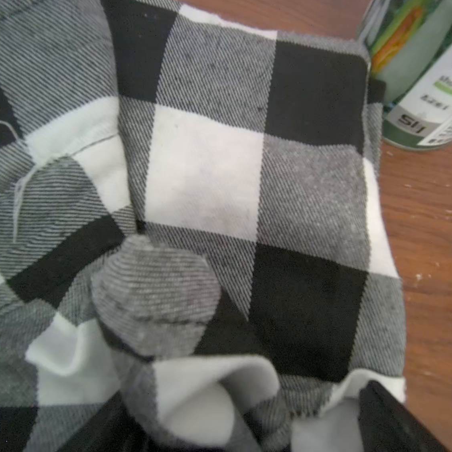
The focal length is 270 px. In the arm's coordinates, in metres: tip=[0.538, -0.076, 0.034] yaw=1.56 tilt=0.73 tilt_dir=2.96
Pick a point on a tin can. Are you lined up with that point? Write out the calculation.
Tin can: pixel (447, 76)
Spot straight below the gripper: (250, 371)
Gap right in the image ≈ 0.074 m
Gap up in the image ≈ 0.103 m
Image right, in the arm's axes = (cos(yaw), sin(yaw)) = (cos(1.56), sin(1.56)) = (0.011, 1.000)
Image up, in the arm's axes = (-sin(yaw), cos(yaw)) = (-1.000, 0.011)
Move = gap right × image right + gap up × image up = 0.074 × (0.011, 1.000) + 0.103 × (-1.000, 0.011) = (-0.102, 0.075) m
New position = tip + move = (0.538, -0.076) + (-0.102, 0.075) = (0.436, -0.001) m
Length of the move = √((-0.102)² + 0.075²) = 0.127 m
Lined up (within 0.02 m)? 0.127 ≥ 0.02, so no
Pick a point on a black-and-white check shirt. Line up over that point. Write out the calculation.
Black-and-white check shirt: pixel (198, 160)
Spot straight below the gripper: (250, 371)
Gap right in the image ≈ -0.021 m
Gap up in the image ≈ 0.071 m
Image right, in the arm's axes = (cos(yaw), sin(yaw)) = (cos(1.56), sin(1.56)) = (0.011, 1.000)
Image up, in the arm's axes = (-sin(yaw), cos(yaw)) = (-1.000, 0.011)
Move = gap right × image right + gap up × image up = -0.021 × (0.011, 1.000) + 0.071 × (-1.000, 0.011) = (-0.071, -0.020) m
New position = tip + move = (0.538, -0.076) + (-0.071, -0.020) = (0.467, -0.096) m
Length of the move = √((-0.071)² + (-0.020)²) = 0.074 m
Lined up before moving (within 0.02 m)? 0.074 ≥ 0.02, so no
